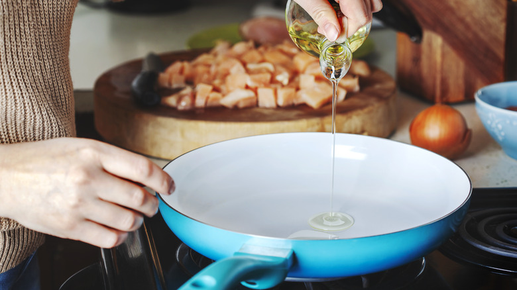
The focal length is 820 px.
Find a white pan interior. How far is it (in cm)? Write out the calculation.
Position in the image: (303, 185)
Endpoints: (165, 169), (470, 185)
Size in pixels = √((470 - 165)² + (185 - 169)²) = 305 px
Real size ≈ 31.2 cm
Distance from the camera = focal length · real size / size in pixels = 820 · 31.2 / 305 = 83.9 cm
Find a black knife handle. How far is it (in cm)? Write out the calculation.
Position in the image: (148, 82)
Endpoints: (143, 105), (152, 53)
Size in pixels = √((152 - 143)² + (105 - 53)²) = 53 px
Real size ≈ 7.0 cm
Distance from the camera = focal length · real size / size in pixels = 820 · 7.0 / 53 = 108.3 cm
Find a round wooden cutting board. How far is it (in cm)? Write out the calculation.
Position in the image: (227, 122)
Endpoints: (94, 116), (394, 111)
Size in pixels = √((394 - 94)² + (116 - 111)²) = 300 px
Real size ≈ 37.6 cm
Distance from the camera = focal length · real size / size in pixels = 820 · 37.6 / 300 = 102.8 cm
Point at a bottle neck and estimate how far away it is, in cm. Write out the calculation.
Position in the image: (335, 50)
Endpoints: (319, 48), (351, 53)
Size in pixels = √((351 - 319)² + (53 - 48)²) = 32 px
Real size ≈ 3.1 cm
Distance from the camera = focal length · real size / size in pixels = 820 · 3.1 / 32 = 79.4 cm
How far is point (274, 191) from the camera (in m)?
0.846
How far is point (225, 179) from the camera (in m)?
0.843
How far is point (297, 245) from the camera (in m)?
0.664
